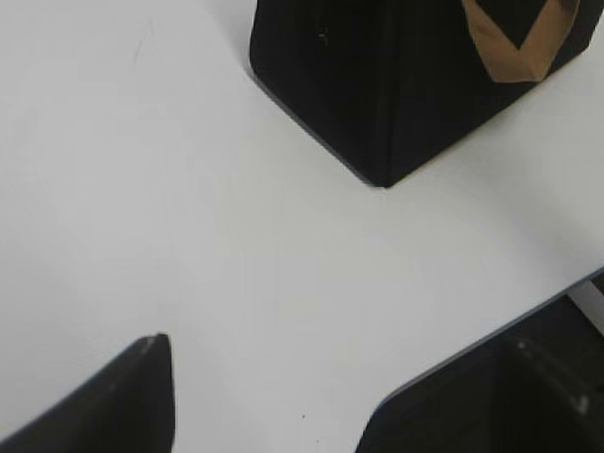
- fingertip-to-black bag seen at x=396, y=41 displacement: Right by 1.5 inches; up by 1.7 inches; forward by 10.4 inches
